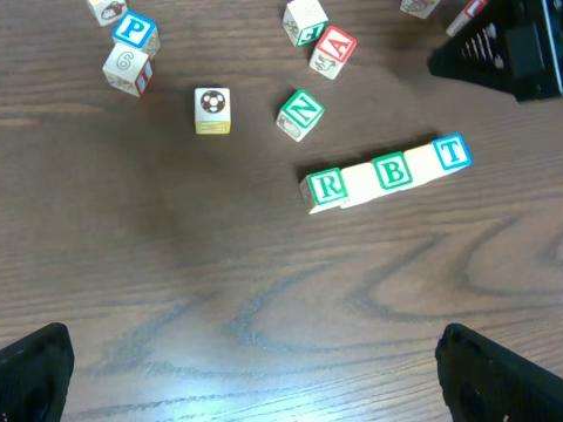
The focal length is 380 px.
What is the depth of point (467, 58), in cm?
27.3
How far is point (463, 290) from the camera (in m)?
0.35
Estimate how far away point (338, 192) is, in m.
0.32
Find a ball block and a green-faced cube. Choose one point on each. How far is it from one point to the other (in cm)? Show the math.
Ball block: pixel (127, 68), depth ≈ 32.3 cm
Green-faced cube: pixel (323, 185), depth ≈ 32.1 cm
Gap across the image ≈ 19.4 cm
Depth gap = 32.3 − 32.1 = 0.2 cm
Total distance = √(gap across the image² + depth gap²) = √(19.4² + 0.2²) = 19.4 cm
